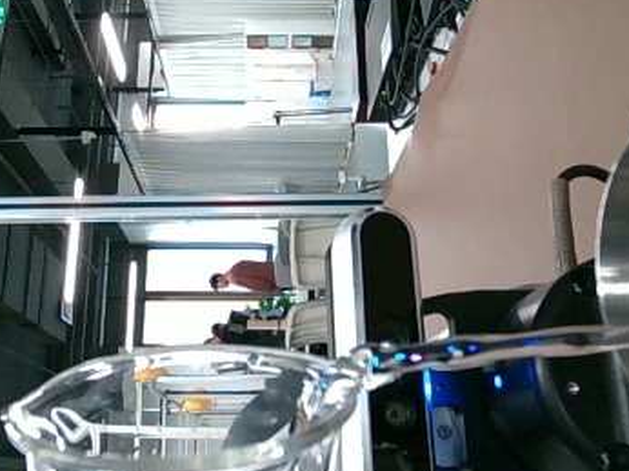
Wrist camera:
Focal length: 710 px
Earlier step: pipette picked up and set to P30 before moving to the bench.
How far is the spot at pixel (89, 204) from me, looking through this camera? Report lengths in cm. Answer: Approximately 128.8cm.
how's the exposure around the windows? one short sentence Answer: The windows are blown out to white.
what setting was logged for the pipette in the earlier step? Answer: P30
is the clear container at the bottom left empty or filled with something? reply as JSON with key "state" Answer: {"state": "empty"}
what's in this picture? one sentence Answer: A sideways view of an open office or lab space, with a clear glass-like container and black hardware with blue lights up close, a tan surface on the right, and people in the background near bright windows.
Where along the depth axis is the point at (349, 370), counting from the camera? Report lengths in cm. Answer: Approximately 11.8cm.
